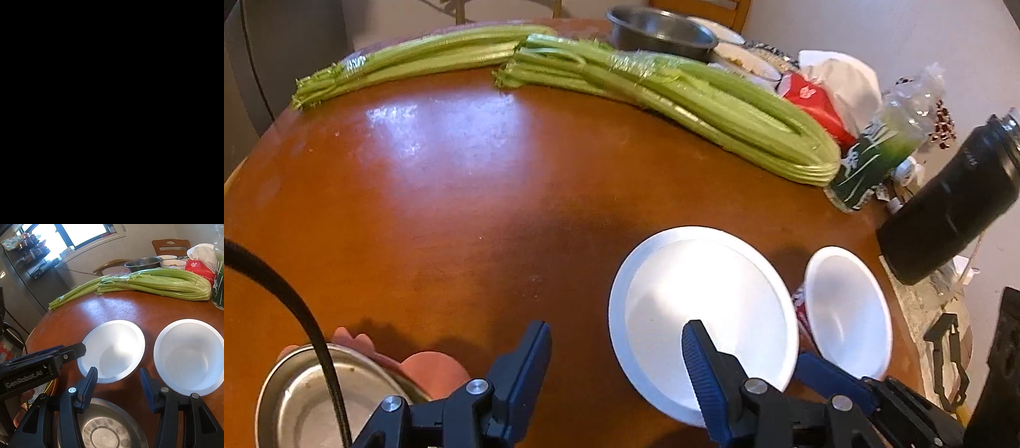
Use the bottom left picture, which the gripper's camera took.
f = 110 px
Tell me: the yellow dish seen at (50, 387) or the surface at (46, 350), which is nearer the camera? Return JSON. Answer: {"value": "surface at (46, 350)"}
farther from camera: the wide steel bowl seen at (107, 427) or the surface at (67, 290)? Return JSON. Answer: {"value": "surface at (67, 290)"}
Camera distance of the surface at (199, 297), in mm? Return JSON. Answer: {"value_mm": 182}
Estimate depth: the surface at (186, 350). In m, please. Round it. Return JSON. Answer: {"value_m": 0.14}
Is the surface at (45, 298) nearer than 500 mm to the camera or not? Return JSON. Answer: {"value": false}
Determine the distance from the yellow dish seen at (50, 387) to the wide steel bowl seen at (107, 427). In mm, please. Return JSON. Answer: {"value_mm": 137}
